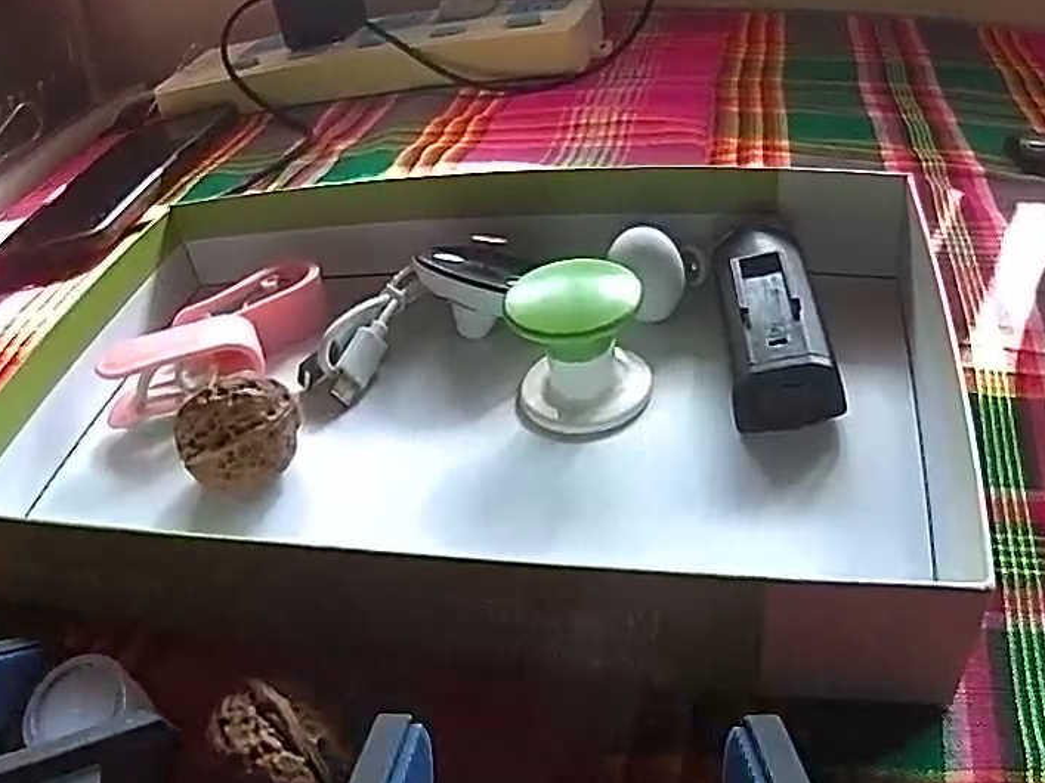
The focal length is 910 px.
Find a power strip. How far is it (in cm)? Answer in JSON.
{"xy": [546, 33], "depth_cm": 40.0}
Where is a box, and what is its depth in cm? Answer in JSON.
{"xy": [883, 539], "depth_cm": 18.6}
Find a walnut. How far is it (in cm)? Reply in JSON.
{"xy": [234, 433], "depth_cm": 20.7}
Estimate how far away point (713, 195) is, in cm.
24.4
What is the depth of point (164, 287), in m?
0.28
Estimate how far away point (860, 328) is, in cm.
23.6
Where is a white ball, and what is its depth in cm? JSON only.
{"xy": [645, 253], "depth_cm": 23.4}
